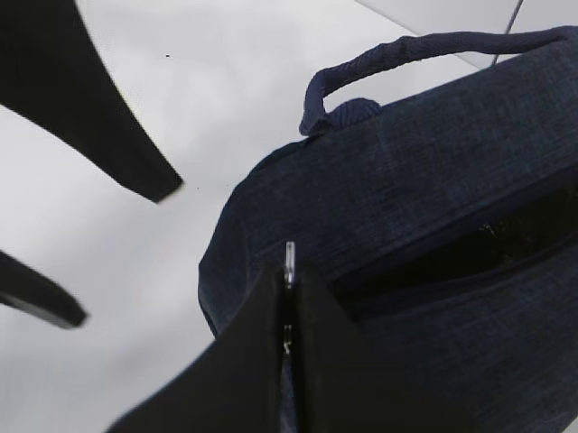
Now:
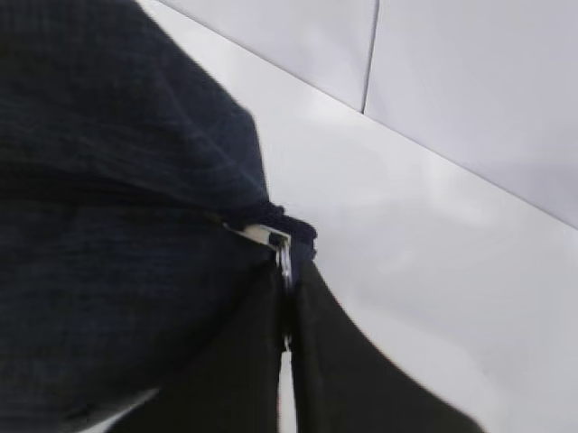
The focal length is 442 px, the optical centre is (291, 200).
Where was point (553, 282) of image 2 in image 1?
out of view
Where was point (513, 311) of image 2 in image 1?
out of view
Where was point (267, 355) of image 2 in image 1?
on the gripper
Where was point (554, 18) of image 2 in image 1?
out of view
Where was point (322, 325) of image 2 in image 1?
on the gripper
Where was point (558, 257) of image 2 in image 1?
out of view
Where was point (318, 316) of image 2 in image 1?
on the gripper
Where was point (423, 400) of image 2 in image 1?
on the gripper
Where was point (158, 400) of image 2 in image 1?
on the gripper
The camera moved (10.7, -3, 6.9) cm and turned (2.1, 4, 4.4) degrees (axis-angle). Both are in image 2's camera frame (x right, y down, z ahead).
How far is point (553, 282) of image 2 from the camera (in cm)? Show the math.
Same point in image 1: out of view, so can't triangulate
Depth ≈ 32.3 cm
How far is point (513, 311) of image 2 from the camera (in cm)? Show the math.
Same point in image 1: out of view, so can't triangulate
Depth ≈ 31.1 cm
